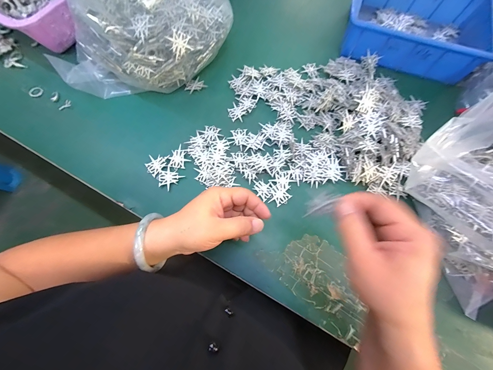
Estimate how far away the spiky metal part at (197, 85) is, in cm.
40.0
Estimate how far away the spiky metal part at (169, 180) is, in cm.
34.2
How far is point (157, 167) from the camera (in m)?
0.345
